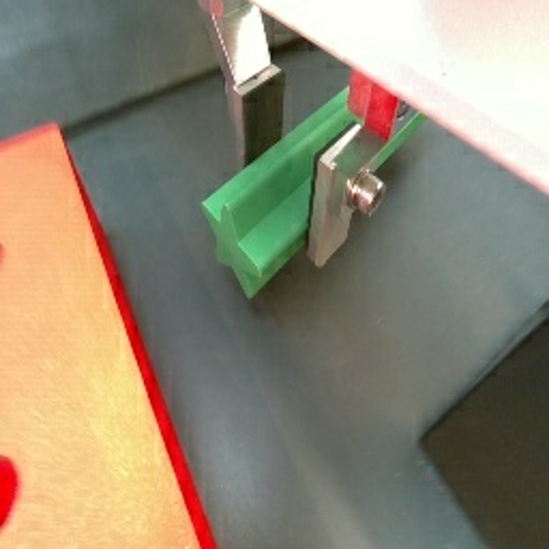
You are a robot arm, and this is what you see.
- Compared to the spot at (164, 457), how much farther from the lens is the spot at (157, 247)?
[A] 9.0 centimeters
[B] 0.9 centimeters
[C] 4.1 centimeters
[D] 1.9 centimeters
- A
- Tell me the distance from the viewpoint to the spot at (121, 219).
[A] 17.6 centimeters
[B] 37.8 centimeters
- A
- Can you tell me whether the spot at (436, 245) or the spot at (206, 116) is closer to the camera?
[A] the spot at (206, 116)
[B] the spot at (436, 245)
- B
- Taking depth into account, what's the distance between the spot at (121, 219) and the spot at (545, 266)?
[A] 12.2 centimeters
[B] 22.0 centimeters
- B
